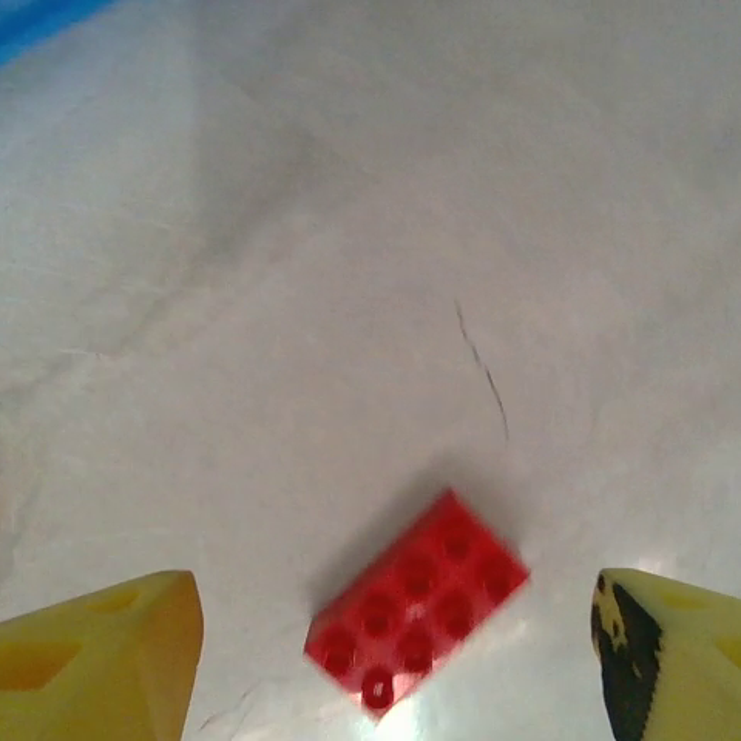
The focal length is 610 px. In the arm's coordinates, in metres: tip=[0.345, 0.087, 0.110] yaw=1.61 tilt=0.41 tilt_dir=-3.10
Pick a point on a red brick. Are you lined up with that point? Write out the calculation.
Red brick: at (420, 598)
Spot straight below the gripper: (392, 470)
Gap right in the image ≈ 0.008 m
Gap up in the image ≈ -0.033 m
Image right, in the arm's axes = (cos(yaw), sin(yaw)) = (cos(1.61), sin(1.61)) = (-0.039, 0.999)
Image up, in the arm's axes = (-sin(yaw), cos(yaw)) = (-0.999, -0.039)
Move = gap right · image right + gap up · image up = 0.008 · (-0.039, 0.999) + (-0.033) · (-0.999, -0.039) = (0.033, 0.009) m
Goal = tip + move = (0.345, 0.087) + (0.033, 0.009) = (0.378, 0.096) m
Length of the move = √(0.033² + 0.009²) = 0.034 m
Lined up (within 0.02 m)? 0.034 ≥ 0.02, so no
